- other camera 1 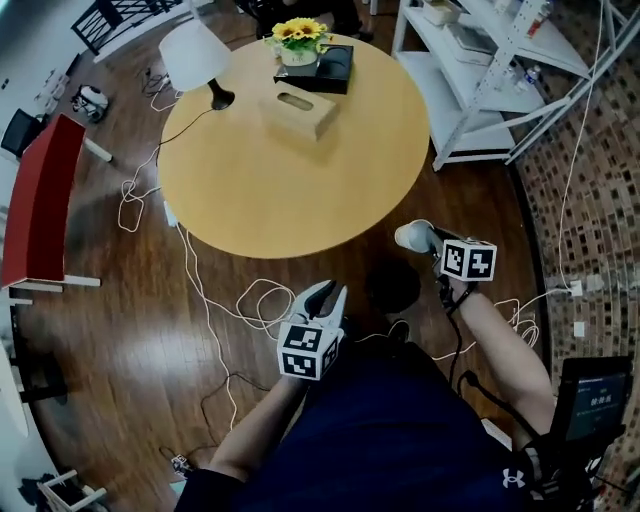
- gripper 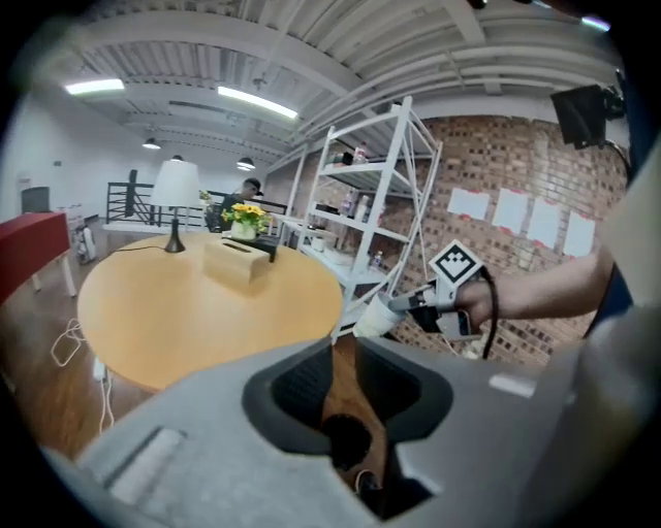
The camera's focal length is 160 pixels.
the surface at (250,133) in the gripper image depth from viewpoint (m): 3.05
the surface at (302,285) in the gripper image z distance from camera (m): 0.57
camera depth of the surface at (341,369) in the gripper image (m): 0.98
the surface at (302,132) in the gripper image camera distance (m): 2.69
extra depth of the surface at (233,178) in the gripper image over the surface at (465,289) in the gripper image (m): 4.02
